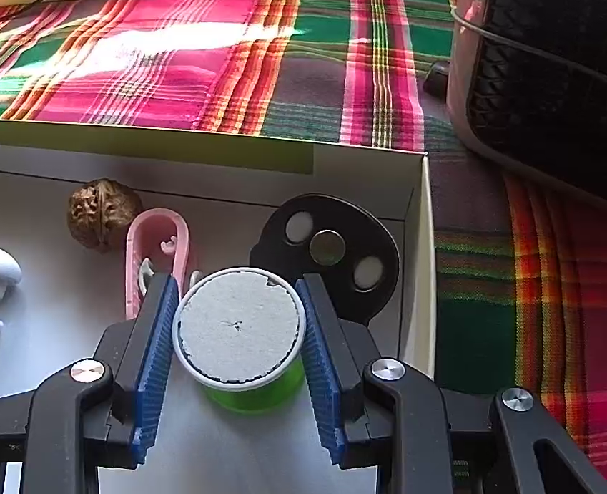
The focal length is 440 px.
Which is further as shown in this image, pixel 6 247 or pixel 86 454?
pixel 6 247

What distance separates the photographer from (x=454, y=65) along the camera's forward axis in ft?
0.530

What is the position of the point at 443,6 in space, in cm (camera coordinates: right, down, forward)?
(10.9, -16.8, 27.5)

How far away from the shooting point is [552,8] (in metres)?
0.113

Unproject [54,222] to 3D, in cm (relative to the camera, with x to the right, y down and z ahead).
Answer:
(-10.2, -0.8, 16.2)

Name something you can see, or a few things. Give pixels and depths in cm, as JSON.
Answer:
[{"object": "small heater", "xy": [593, 18], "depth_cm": 10.7}, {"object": "green spool", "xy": [242, 340], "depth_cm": 10.5}, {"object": "black disc", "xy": [327, 247], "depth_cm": 12.8}, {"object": "pink clip", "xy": [157, 255], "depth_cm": 14.0}]

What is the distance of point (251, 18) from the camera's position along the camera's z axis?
261 mm

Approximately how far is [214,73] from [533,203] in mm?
175

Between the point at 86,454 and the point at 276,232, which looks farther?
the point at 276,232

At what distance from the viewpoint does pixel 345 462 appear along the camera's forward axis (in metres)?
0.075

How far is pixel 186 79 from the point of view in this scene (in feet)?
0.717

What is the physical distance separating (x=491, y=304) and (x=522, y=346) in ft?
0.065

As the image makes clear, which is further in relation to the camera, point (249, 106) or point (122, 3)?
point (122, 3)

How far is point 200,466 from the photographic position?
0.116 m

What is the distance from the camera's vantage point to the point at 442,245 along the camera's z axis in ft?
0.527

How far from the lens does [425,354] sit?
4.14 inches

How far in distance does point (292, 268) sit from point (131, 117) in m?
0.129

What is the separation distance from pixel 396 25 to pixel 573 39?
0.534ft
